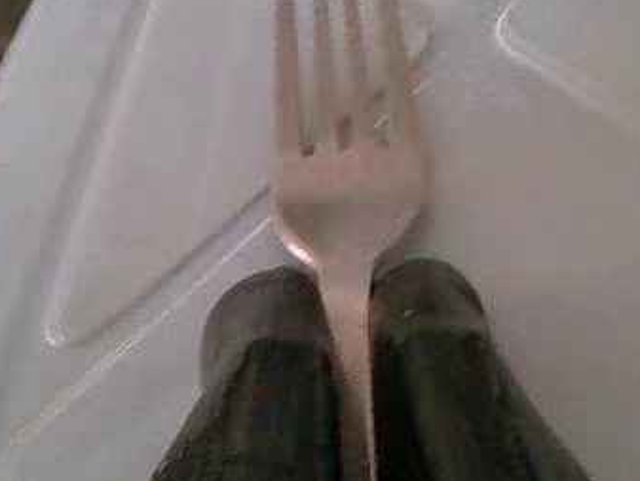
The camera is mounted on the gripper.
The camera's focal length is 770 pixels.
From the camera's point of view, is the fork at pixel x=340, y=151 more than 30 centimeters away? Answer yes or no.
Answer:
No.
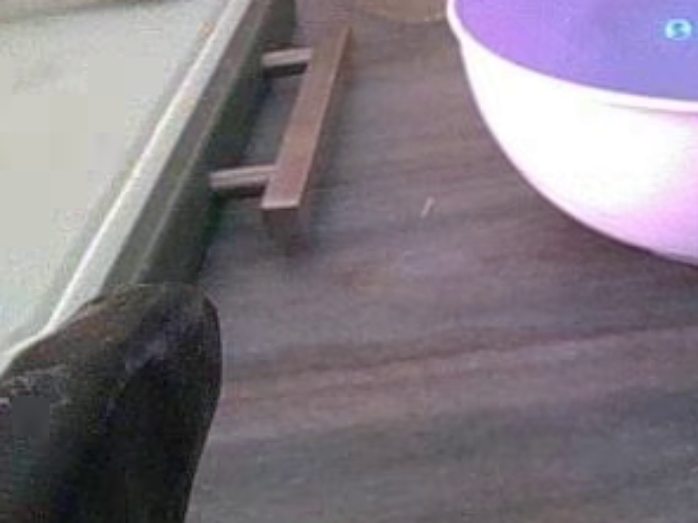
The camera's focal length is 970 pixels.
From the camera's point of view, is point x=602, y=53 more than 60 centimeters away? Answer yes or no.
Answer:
No.
